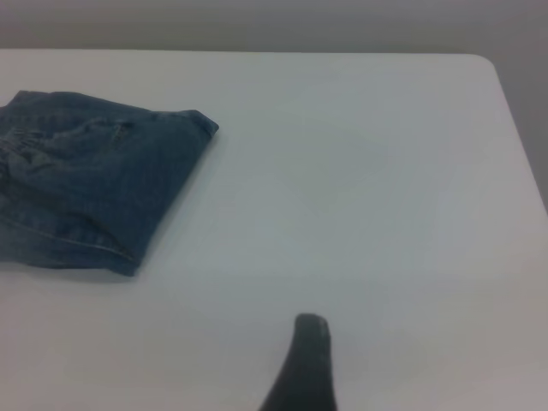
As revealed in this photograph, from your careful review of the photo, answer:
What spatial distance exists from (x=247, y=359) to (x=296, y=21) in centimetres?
50.8

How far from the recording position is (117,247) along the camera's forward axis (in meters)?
0.47

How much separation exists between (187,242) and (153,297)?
0.220 ft

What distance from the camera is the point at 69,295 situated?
1.583 ft

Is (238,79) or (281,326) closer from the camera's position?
(281,326)

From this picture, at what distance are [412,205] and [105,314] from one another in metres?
0.32

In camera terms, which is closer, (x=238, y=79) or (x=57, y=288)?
(x=57, y=288)

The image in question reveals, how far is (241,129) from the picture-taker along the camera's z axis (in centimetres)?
63.5

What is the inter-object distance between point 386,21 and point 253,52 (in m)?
0.19

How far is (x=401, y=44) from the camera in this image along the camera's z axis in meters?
0.75

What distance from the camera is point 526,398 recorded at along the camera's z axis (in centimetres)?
41.6

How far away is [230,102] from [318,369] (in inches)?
14.73

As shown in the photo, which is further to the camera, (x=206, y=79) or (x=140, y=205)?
(x=206, y=79)

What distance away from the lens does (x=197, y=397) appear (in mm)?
420

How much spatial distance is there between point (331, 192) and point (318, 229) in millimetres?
54

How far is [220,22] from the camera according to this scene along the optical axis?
0.76 m

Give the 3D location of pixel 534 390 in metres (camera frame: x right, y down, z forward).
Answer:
(0.213, 0.146, 0.421)

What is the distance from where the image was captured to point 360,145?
610 millimetres

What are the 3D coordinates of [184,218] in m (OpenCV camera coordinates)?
(-0.088, 0.009, 0.539)

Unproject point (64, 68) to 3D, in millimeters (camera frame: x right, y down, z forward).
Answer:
(-288, -198, 739)

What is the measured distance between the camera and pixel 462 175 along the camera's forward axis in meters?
0.57
